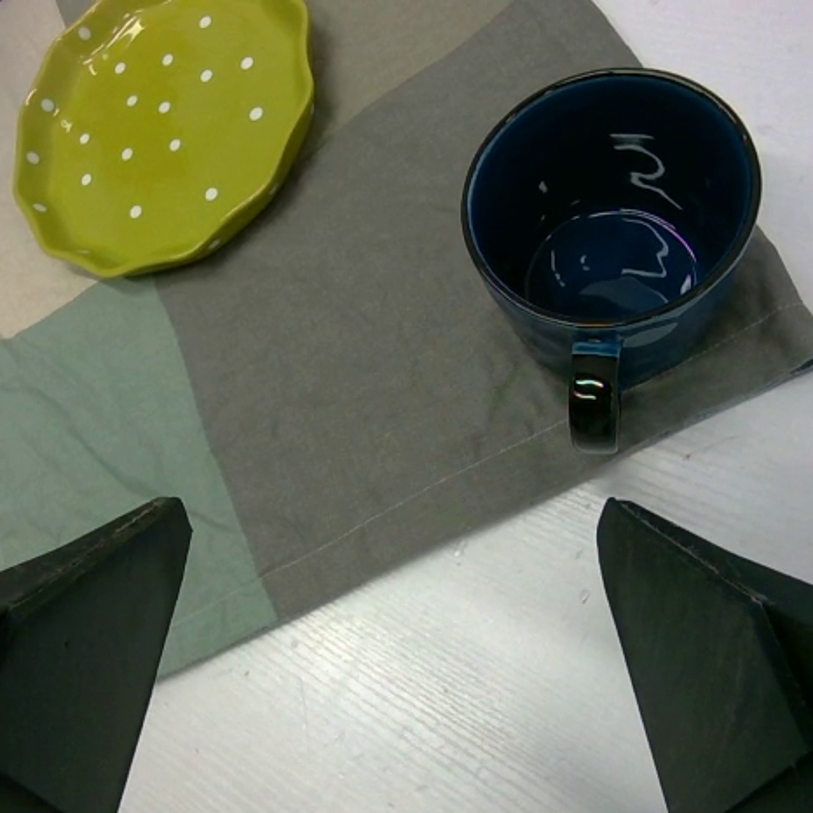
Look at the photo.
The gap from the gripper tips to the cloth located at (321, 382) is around 0.18 meters.
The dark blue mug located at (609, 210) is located 0.19 meters from the end effector's fingertips.
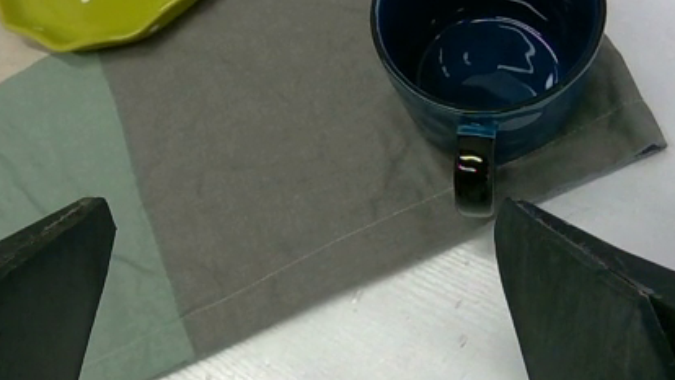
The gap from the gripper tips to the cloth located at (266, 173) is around 0.19 meters.
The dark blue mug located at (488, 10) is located 0.21 meters from the end effector's fingertips.
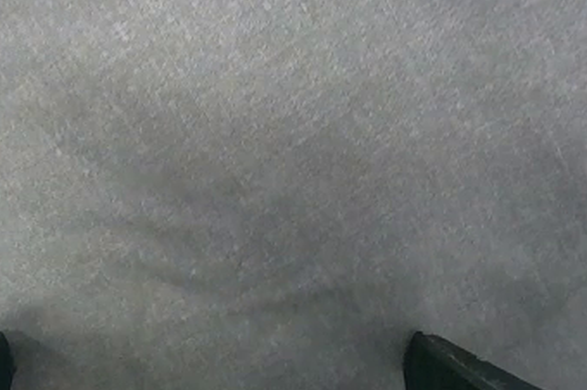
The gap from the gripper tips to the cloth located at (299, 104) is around 0.06 meters.
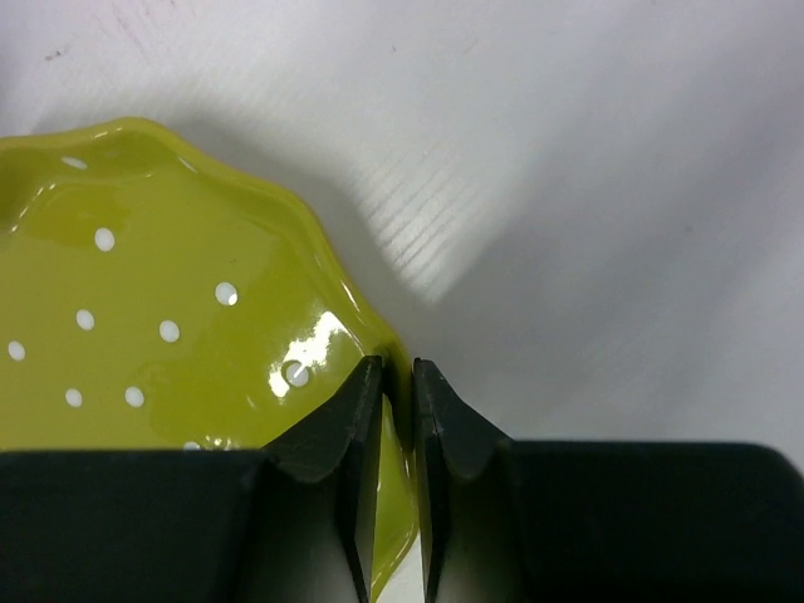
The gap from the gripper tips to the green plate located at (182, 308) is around 0.07 meters.
